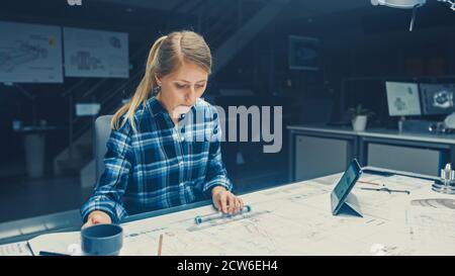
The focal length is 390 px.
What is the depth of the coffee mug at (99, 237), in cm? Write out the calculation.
Edges: (80, 239), (123, 239)
Physical size across the line of sight ≈ 9.0 cm
Apparent size = 123 - 80 = 43 px
Depth = focal length · physical size / apparent size = 390 · 9.0 / 43 = 81.6 cm
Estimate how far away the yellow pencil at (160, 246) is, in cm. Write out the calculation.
Edges: (161, 234), (159, 255)
Physical size across the line of sight ≈ 5.3 cm
Apparent size = √((161 - 159)² + (255 - 234)²) = 21 px
Depth = focal length · physical size / apparent size = 390 · 5.3 / 21 = 98.4 cm
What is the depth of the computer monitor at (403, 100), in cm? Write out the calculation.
Edges: (386, 98), (419, 98)
Physical size across the line of sight ≈ 28.2 cm
Apparent size = 419 - 386 = 33 px
Depth = focal length · physical size / apparent size = 390 · 28.2 / 33 = 333.3 cm
